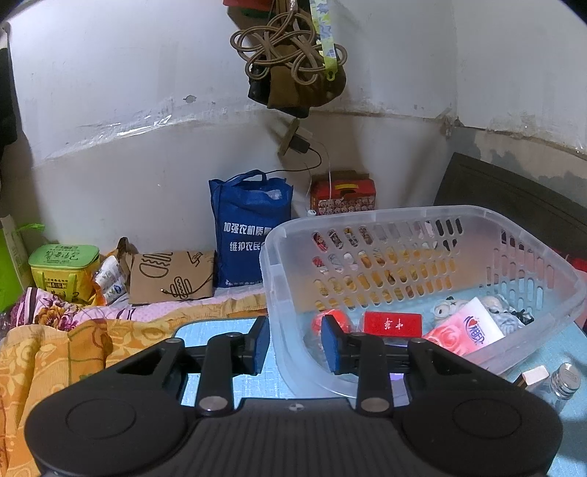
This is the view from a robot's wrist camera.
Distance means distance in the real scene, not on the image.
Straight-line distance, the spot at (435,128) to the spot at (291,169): 70.8 cm.
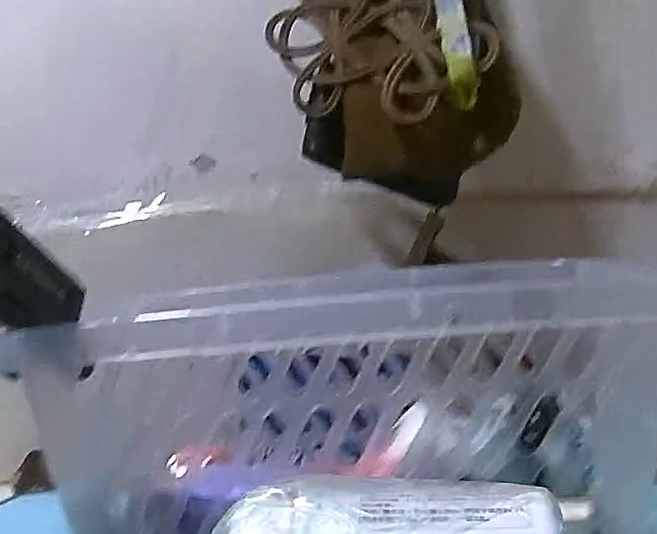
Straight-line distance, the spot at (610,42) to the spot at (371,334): 104.3 cm.
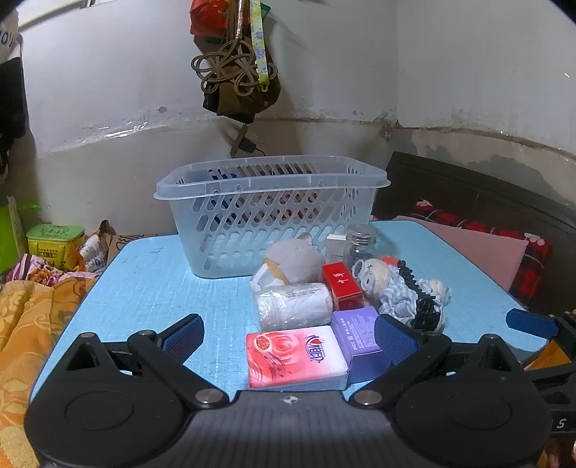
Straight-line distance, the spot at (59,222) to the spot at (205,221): 103.6 cm.
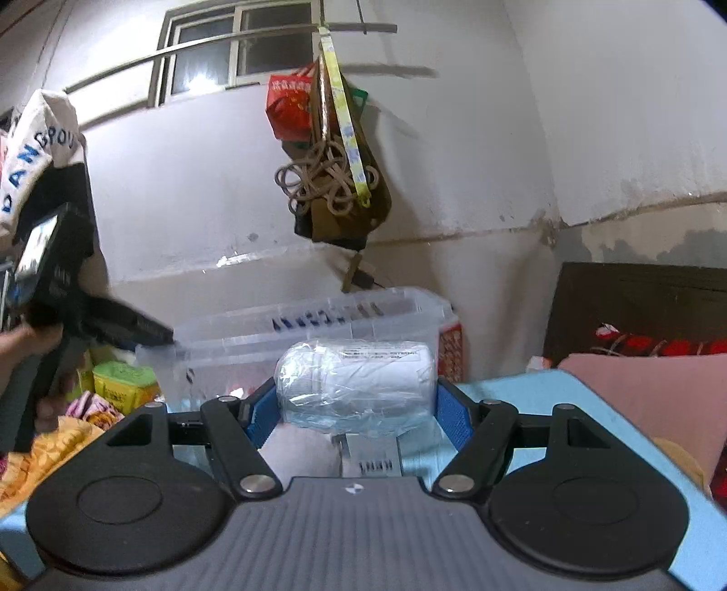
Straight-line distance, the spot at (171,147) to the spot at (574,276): 151.5 cm.
